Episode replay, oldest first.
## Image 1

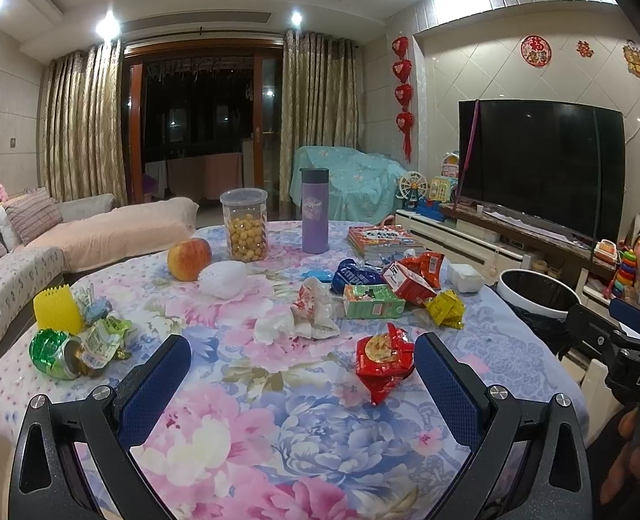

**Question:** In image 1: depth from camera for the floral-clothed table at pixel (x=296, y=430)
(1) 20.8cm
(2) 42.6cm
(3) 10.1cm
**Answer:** 1

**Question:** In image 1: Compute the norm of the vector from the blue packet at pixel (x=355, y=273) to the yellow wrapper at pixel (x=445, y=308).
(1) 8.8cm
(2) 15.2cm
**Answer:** 2

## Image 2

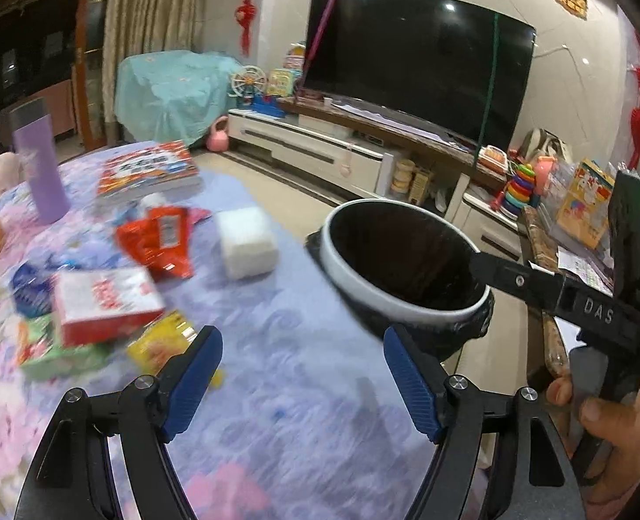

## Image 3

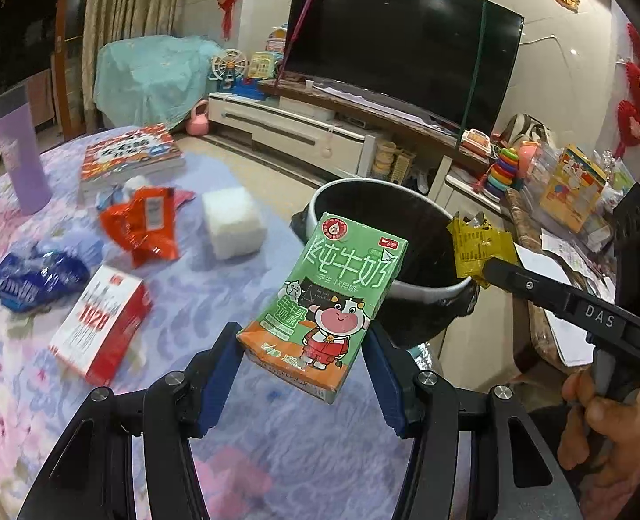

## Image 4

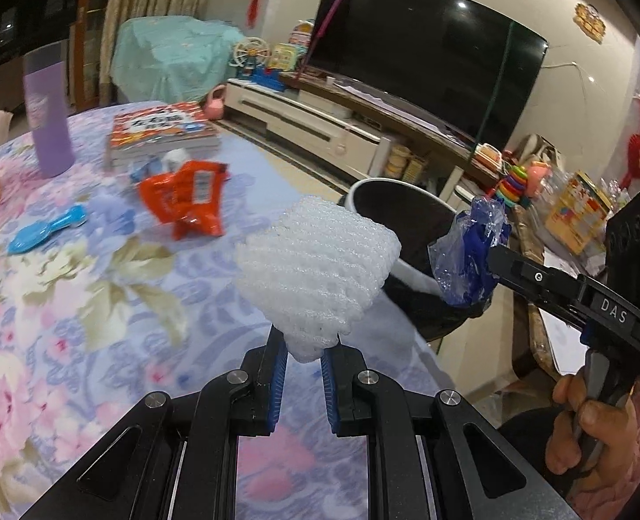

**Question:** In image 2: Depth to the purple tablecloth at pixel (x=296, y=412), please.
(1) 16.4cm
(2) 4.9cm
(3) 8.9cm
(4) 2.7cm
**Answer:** 1

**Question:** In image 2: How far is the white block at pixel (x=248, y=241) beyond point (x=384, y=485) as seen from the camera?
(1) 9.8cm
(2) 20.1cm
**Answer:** 1

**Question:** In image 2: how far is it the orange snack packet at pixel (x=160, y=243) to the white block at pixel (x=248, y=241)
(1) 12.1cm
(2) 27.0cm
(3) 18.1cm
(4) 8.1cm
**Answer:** 4

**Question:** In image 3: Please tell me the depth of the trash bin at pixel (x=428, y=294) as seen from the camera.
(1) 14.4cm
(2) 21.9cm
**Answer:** 2

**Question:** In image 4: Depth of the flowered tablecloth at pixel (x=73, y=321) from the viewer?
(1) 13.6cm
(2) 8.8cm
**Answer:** 1

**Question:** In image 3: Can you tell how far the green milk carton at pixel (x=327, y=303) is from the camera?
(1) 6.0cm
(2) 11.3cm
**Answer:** 2

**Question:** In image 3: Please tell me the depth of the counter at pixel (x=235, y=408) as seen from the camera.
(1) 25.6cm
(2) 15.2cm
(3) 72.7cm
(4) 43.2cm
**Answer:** 2

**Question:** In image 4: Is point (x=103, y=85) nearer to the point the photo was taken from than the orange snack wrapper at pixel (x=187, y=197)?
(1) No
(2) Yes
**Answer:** 1

